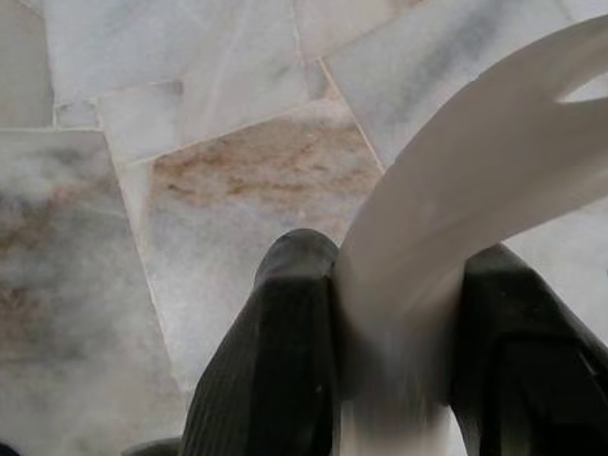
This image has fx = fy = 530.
From the lens, the spot at pixel column 154, row 259 is about 67.0 cm away.
The camera is separated from the spot at pixel column 107, row 165 by 67.5 cm.
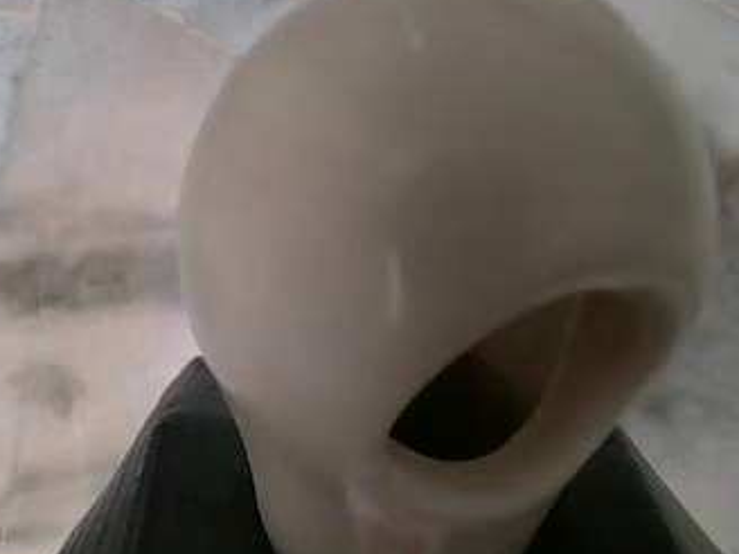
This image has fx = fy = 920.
From the lens, the spot at pixel column 41, row 235 is about 69.8 cm away.
The camera is separated from the spot at pixel column 84, row 230 by 69.7 cm.
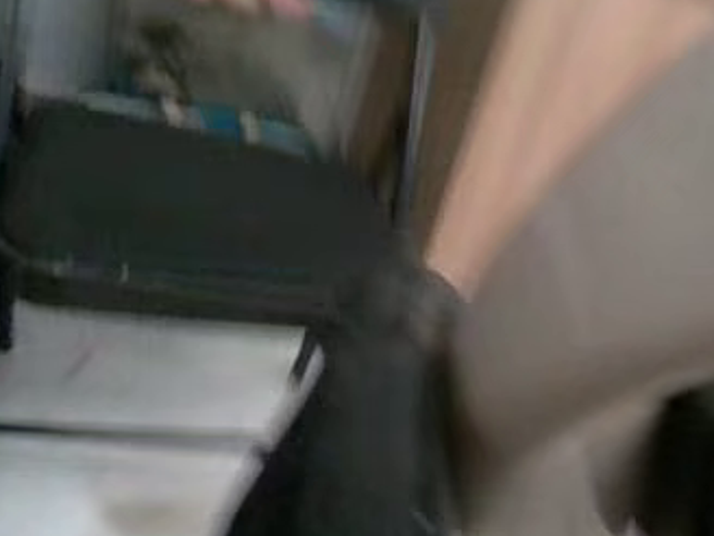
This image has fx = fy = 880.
From the lens, the spot at pixel column 33, row 425 is about 84.2 cm away.
The camera is separated from the spot at pixel column 273, row 168 by 92.6 cm.
